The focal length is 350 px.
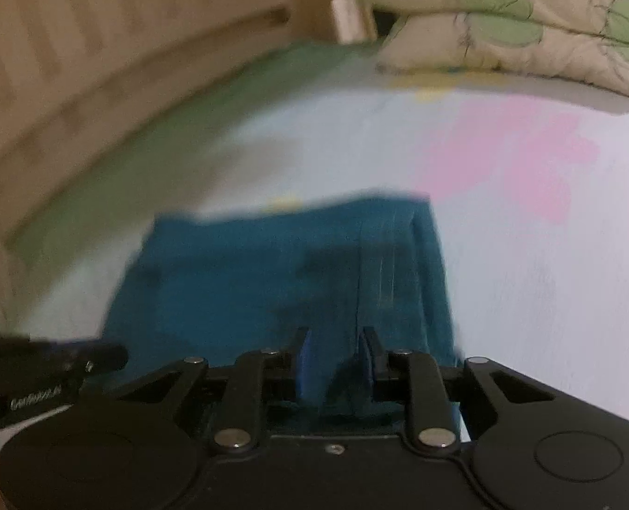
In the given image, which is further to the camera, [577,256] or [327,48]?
[327,48]

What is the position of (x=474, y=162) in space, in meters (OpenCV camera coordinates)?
(0.177, -0.104, 0.350)

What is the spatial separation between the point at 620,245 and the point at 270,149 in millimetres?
471

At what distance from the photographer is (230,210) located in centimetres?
40.8

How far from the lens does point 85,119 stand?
60.7 centimetres

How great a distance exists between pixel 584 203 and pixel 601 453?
12.47 inches

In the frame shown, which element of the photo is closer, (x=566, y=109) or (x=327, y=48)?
(x=566, y=109)

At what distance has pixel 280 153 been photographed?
1.609ft

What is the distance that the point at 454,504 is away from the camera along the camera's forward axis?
3.9cm

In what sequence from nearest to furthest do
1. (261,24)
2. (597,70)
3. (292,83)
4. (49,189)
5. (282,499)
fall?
(282,499)
(597,70)
(49,189)
(292,83)
(261,24)

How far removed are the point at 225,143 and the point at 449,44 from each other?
1.433ft

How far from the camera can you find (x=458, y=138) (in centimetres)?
39.5

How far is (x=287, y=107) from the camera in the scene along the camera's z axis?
2.087ft

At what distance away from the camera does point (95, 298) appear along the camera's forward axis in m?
0.358

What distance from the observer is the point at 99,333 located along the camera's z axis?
309 mm

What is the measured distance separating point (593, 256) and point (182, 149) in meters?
0.678

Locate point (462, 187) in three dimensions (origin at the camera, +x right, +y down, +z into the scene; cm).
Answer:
(14.9, -7.0, 32.4)

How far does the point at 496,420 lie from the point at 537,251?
237 millimetres

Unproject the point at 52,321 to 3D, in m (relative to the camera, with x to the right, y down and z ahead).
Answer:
(-0.345, 0.084, 0.353)

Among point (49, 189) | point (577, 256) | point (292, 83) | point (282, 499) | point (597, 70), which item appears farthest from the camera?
point (292, 83)

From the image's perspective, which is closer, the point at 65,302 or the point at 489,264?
the point at 489,264

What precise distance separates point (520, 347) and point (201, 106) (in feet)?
2.938

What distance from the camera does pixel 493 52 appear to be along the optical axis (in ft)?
1.478
